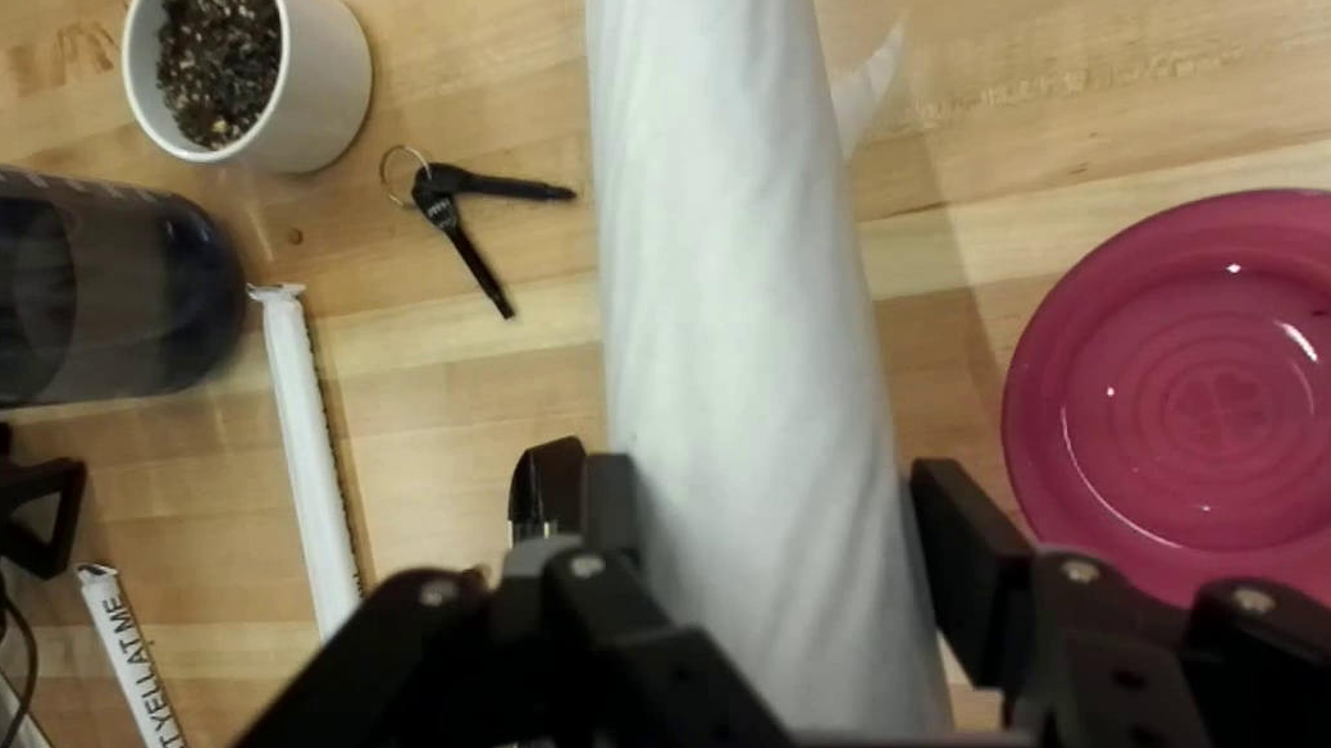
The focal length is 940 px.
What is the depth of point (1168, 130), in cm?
28.4
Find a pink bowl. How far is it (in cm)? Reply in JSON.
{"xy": [1217, 381], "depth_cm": 27.8}
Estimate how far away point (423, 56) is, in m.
0.373
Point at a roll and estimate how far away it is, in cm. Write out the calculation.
Pixel: (744, 378)
Edge pixels: (606, 374), (872, 324)
Span in pixels = √((872 − 606)² + (374 − 324)²) = 271 px
Actual span ≈ 4.7 cm
Depth = focal length × actual span ÷ span in pixels = 940 × 4.7 ÷ 271 = 16.3 cm
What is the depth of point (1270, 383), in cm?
27.5
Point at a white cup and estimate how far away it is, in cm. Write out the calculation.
Pixel: (306, 124)
Edge pixels: (123, 46), (370, 75)
Span in pixels = √((370 − 123)² + (75 − 46)²) = 249 px
Actual span ≈ 9.3 cm
Depth = focal length × actual span ÷ span in pixels = 940 × 9.3 ÷ 249 = 35.1 cm
